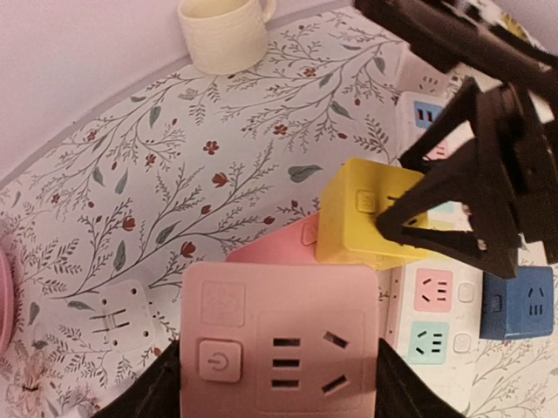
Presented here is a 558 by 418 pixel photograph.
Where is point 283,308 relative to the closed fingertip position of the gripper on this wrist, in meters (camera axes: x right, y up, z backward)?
(0.002, 0.023, 0.014)

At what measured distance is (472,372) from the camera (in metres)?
0.178

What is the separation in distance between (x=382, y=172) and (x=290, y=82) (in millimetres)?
196

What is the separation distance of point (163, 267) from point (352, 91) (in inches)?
10.78

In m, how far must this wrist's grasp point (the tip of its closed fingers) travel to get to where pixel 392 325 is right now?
0.150

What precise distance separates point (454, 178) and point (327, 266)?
0.204 ft

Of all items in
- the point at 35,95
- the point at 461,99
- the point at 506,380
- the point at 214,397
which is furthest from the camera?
the point at 35,95

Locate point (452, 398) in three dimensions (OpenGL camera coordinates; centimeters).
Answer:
(14.0, -15.3, -17.3)

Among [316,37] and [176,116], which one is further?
[316,37]

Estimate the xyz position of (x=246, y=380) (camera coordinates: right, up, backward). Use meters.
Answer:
(-0.009, -0.050, -0.074)

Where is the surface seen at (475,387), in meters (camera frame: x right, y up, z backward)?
(0.184, -0.168, -0.197)

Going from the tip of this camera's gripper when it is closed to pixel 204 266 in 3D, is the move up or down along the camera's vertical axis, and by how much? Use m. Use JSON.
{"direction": "up", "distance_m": 0.034}

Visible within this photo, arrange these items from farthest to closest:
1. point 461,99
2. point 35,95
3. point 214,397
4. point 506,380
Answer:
point 35,95 → point 506,380 → point 461,99 → point 214,397

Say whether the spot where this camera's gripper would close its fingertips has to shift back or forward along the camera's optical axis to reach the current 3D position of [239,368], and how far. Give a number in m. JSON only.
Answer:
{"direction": "back", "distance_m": 0.020}

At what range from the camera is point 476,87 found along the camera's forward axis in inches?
5.34

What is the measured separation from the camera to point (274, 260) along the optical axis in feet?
0.698

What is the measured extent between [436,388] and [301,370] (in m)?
0.183

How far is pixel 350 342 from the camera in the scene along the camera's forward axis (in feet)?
0.254

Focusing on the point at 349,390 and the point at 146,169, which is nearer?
the point at 349,390

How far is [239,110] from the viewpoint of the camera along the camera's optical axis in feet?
1.033

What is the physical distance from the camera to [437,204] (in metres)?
0.115

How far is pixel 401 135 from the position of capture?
0.879ft

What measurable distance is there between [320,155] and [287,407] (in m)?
0.244

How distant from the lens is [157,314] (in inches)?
9.70

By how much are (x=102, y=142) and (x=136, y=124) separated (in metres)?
0.051

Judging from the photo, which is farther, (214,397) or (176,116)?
(176,116)

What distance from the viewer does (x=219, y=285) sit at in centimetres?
8.2
